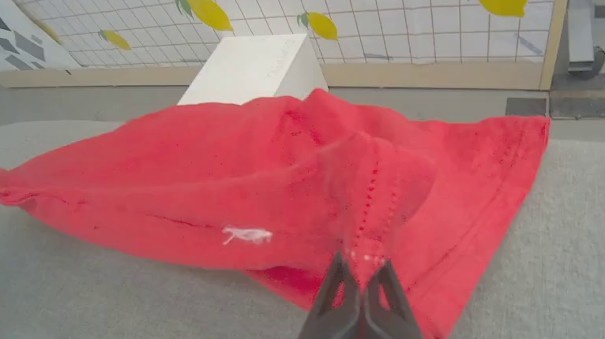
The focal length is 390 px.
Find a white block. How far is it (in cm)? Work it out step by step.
Position in the image: (261, 66)
Opposite edges: (200, 71), (319, 66)
Apparent span = sqrt((319 - 200)**2 + (71 - 66)**2) = 119 px
Actual span ~ 26.5 cm
Depth = focal length * actual span / apparent span = 390 * 26.5 / 119 = 86.8 cm
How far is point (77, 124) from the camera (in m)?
0.474
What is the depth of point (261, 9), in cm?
80.9
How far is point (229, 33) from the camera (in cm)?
89.5
